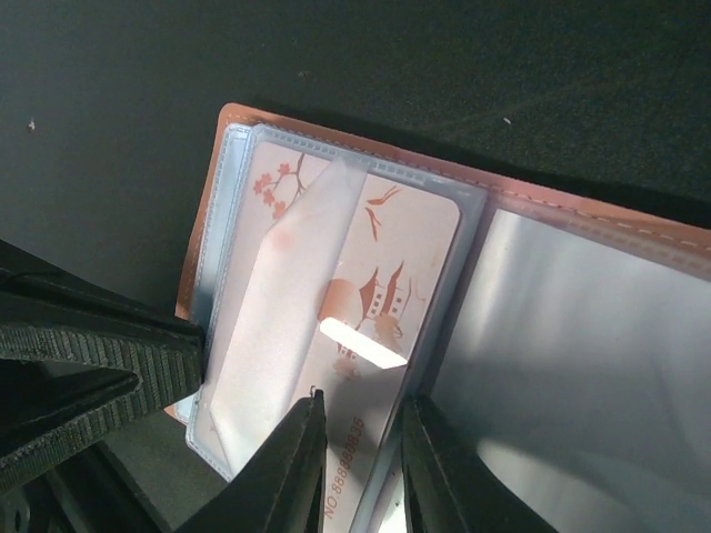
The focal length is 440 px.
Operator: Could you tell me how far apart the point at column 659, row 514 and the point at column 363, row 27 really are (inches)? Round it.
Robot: Around 5 in
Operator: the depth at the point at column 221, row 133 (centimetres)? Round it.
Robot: Around 14 cm
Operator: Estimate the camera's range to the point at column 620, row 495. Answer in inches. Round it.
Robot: Around 3 in
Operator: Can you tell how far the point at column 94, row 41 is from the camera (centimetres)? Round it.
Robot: Around 19 cm
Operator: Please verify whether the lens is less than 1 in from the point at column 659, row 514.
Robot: Nope
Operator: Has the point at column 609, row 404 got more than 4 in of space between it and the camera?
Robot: Nope
